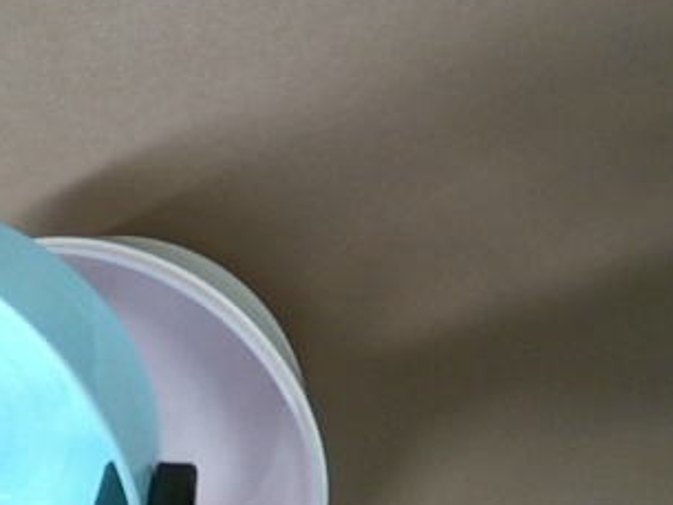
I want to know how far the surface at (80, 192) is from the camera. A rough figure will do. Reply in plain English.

Measured from the camera, the surface at (80, 192) is 9 inches away.

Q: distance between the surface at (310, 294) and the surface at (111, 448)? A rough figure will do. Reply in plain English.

Straight-line distance, the surface at (310, 294) to the surface at (111, 448): 4 inches.

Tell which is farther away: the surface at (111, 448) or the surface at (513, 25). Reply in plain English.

Seen from the camera, of the surface at (111, 448) and the surface at (513, 25) the further one is the surface at (513, 25).

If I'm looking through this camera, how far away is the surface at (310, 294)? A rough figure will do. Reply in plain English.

From where the picture was taken, the surface at (310, 294) is about 10 inches away.

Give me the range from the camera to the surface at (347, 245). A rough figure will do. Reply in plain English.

Seen from the camera, the surface at (347, 245) lies at a depth of 9 inches.

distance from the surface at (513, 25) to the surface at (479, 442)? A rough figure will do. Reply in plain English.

The real-world distance between the surface at (513, 25) and the surface at (479, 442) is approximately 4 inches.

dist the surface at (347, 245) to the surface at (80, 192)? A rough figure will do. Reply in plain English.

Taking depth into account, the surface at (347, 245) and the surface at (80, 192) are 3 inches apart.

